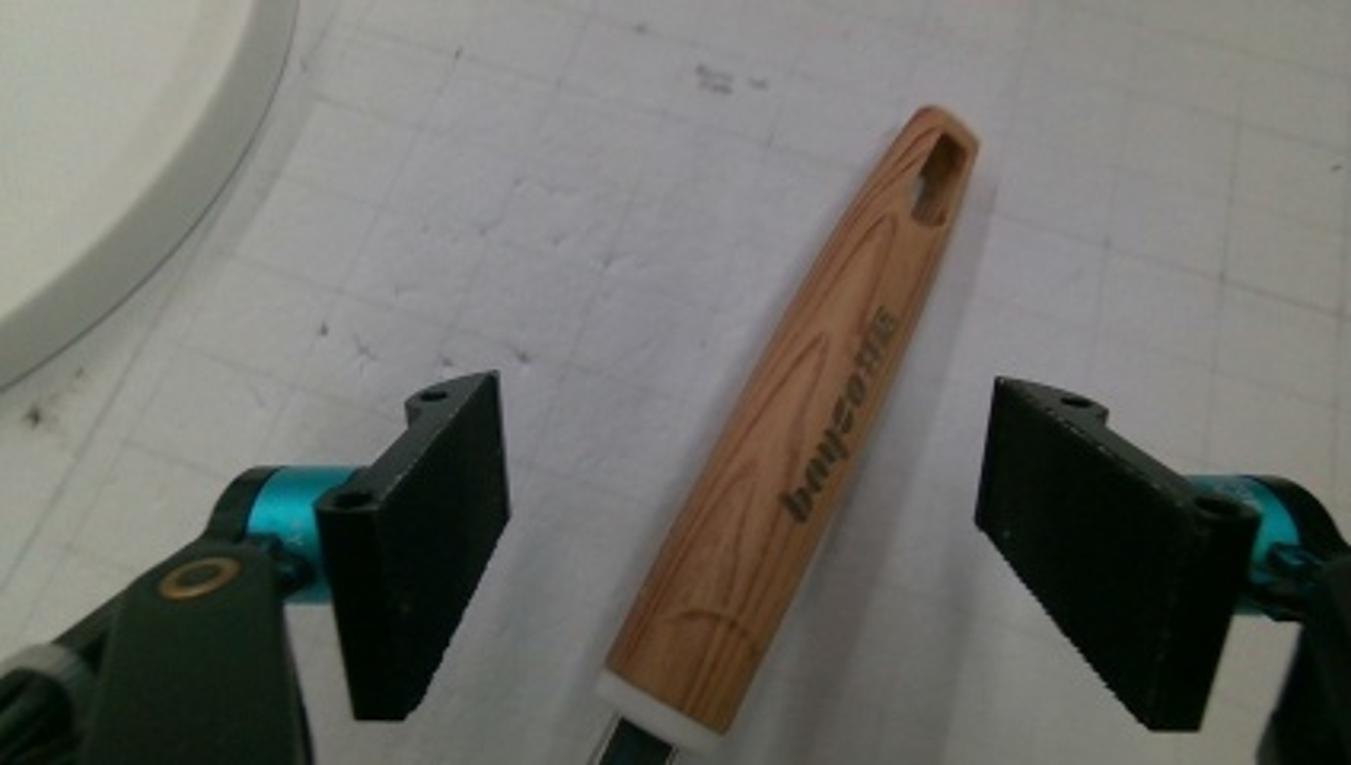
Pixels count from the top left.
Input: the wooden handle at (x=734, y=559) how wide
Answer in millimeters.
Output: about 21 mm
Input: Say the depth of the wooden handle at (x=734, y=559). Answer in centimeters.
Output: about 10.1 cm
